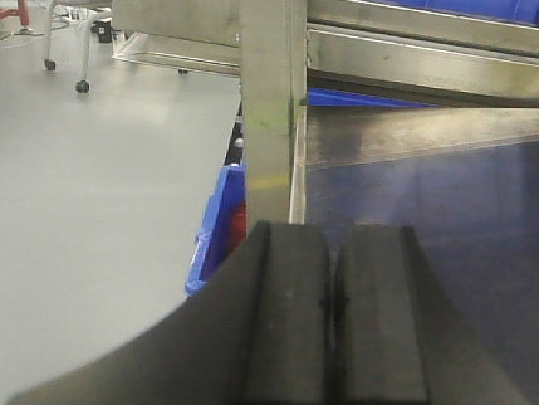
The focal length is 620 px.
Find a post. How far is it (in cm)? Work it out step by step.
Location: (268, 34)
Edge pixels: (240, 37), (305, 37)
Span in pixels = 305 - 240 = 65 px
Real span ~ 6.1 cm
Depth = focal length * real span / span in pixels = 620 * 6.1 / 65 = 58.2 cm
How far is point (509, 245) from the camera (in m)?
0.37
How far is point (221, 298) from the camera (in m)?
0.09
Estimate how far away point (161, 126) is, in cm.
232.9
